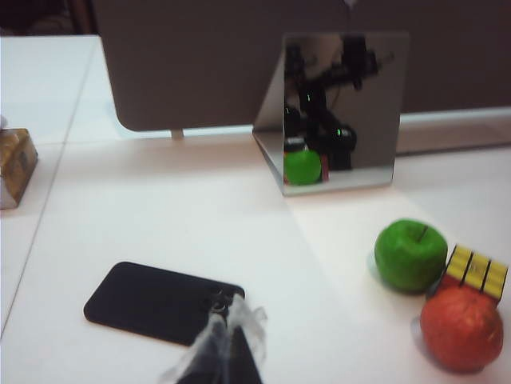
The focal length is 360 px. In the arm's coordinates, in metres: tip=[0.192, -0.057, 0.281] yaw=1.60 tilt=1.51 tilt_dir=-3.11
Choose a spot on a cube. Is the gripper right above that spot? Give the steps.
Cube: at (477, 272)
Going straight down, the gripper lands: below the picture
Gap right in the picture: about 0.247 m
Gap up in the picture: about 0.233 m
Picture right, in the arm's axes = (cos(yaw), sin(yaw)) = (cos(1.60), sin(1.60)) = (-0.029, 1.000)
Picture up, in the arm's axes = (-sin(yaw), cos(yaw)) = (-1.000, -0.029)
Move = gap right * picture right + gap up * picture up = 0.247 * (-0.029, 1.000) + 0.233 * (-1.000, -0.029) = (-0.240, 0.240) m
New position = tip + move = (0.192, -0.057) + (-0.240, 0.240) = (-0.048, 0.183) m
Length of the move = sqrt((-0.240)^2 + 0.240^2) = 0.339 m
Lined up (within 0.02 m)? 0.339 >= 0.02, so no
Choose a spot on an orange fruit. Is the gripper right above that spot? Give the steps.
Orange fruit: at (461, 328)
Going straight down, the gripper lands: below the picture
Gap right in the picture: about 0.197 m
Gap up in the picture: about 0.159 m
Picture right, in the arm's axes = (cos(yaw), sin(yaw)) = (cos(1.60), sin(1.60)) = (-0.029, 1.000)
Picture up, in the arm's axes = (-sin(yaw), cos(yaw)) = (-1.000, -0.029)
Move = gap right * picture right + gap up * picture up = 0.197 * (-0.029, 1.000) + 0.159 * (-1.000, -0.029) = (-0.165, 0.192) m
New position = tip + move = (0.192, -0.057) + (-0.165, 0.192) = (0.027, 0.135) m
Length of the move = sqrt((-0.165)^2 + 0.192^2) = 0.253 m
Lined up (within 0.02 m)? 0.253 >= 0.02, so no
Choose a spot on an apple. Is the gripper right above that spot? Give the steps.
Apple: at (410, 254)
Going straight down, the gripper lands: below the picture
Gap right in the picture: about 0.177 m
Gap up in the picture: about 0.248 m
Picture right, in the arm's axes = (cos(yaw), sin(yaw)) = (cos(1.60), sin(1.60)) = (-0.029, 1.000)
Picture up, in the arm's axes = (-sin(yaw), cos(yaw)) = (-1.000, -0.029)
Move = gap right * picture right + gap up * picture up = 0.177 * (-0.029, 1.000) + 0.248 * (-1.000, -0.029) = (-0.253, 0.170) m
New position = tip + move = (0.192, -0.057) + (-0.253, 0.170) = (-0.061, 0.113) m
Length of the move = sqrt((-0.253)^2 + 0.170^2) = 0.305 m
Lined up (within 0.02 m)? 0.305 >= 0.02, so no
